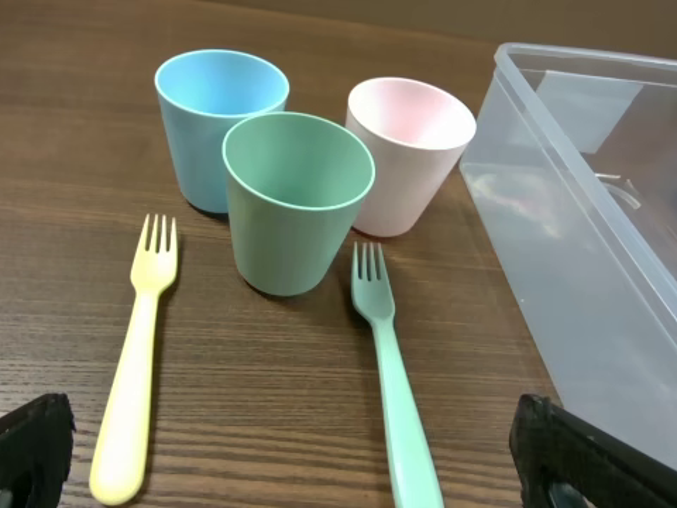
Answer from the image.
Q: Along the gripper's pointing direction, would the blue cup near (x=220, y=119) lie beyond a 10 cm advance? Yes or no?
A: Yes.
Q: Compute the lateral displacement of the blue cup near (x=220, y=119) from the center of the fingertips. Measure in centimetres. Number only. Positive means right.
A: -3.9
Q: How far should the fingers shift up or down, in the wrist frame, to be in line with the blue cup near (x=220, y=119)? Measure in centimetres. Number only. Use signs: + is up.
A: 3.0
